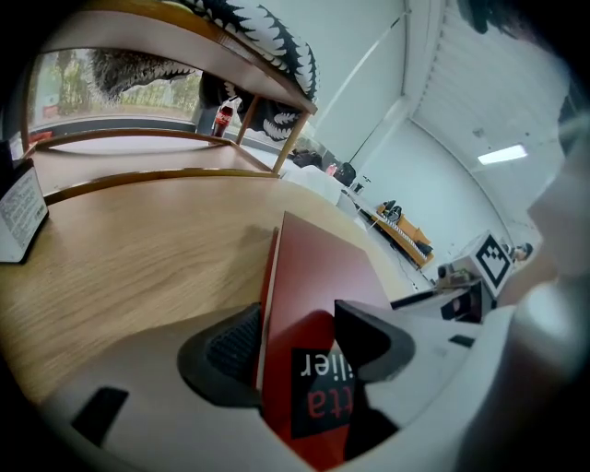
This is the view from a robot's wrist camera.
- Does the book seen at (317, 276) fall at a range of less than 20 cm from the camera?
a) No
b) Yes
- b)
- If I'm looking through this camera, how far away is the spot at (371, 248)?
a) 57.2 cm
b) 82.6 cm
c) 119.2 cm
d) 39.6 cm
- d)
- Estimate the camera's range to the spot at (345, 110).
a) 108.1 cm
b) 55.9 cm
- a)
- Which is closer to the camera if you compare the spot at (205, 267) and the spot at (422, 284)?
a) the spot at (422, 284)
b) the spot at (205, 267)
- b)
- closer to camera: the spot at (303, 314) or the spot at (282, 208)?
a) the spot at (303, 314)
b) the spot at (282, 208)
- a)
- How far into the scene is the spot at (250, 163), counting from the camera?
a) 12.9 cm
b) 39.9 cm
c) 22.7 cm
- b)
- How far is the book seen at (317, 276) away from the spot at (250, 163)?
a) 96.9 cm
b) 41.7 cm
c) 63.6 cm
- b)
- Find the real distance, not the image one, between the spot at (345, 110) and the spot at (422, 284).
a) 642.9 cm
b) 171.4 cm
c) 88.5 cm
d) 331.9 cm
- d)
